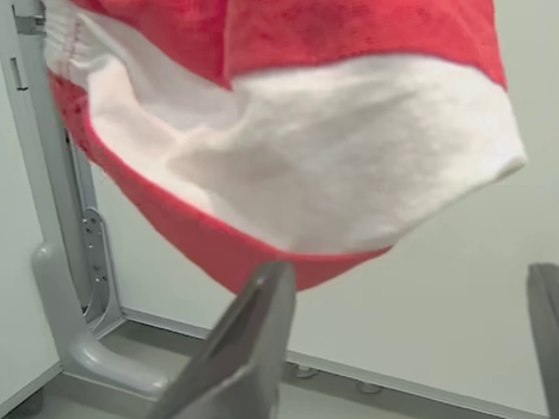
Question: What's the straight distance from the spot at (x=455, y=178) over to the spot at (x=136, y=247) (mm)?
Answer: 818 mm.

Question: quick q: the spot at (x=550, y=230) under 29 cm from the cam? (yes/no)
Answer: No.

